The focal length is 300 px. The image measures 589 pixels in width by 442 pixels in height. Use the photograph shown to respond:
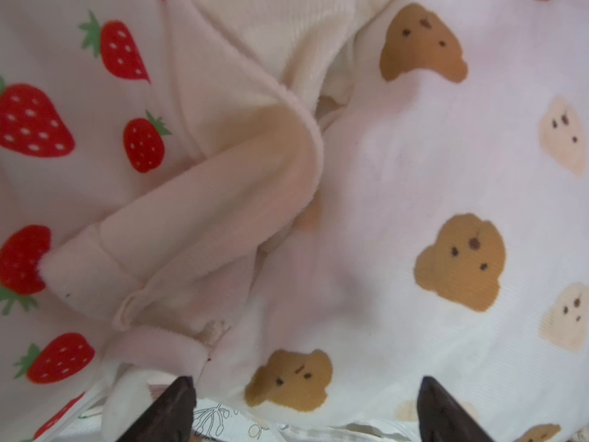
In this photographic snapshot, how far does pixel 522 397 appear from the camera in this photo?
13.2 cm

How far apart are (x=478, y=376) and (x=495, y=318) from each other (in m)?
0.026

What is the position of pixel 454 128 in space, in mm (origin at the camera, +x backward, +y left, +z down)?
(-107, -60, -32)

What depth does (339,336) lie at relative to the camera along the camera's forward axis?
111 millimetres

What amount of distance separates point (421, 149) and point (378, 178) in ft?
0.064

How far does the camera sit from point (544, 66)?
11.8 centimetres

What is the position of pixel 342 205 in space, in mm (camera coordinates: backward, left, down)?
(-106, -17, -5)

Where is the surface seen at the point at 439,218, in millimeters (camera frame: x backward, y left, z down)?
(-107, -53, -1)

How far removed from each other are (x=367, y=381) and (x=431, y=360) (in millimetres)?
26

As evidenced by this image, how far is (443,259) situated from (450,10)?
8.8cm

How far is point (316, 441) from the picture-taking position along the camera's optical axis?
17.8cm

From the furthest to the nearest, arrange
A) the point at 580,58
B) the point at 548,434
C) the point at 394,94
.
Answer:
1. the point at 548,434
2. the point at 580,58
3. the point at 394,94

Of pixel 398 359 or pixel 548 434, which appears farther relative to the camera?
pixel 548 434

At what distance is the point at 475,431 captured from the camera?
2.92 inches

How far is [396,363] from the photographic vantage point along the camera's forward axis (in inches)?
4.46

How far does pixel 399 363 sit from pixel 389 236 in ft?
0.154

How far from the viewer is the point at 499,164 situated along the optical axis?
11.1 centimetres

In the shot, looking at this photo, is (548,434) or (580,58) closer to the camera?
(580,58)

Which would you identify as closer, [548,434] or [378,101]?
[378,101]

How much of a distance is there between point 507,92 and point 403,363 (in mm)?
106

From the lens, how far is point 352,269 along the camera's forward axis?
0.106 meters

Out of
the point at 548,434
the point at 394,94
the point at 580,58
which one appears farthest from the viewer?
the point at 548,434

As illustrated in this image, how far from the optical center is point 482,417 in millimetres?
129
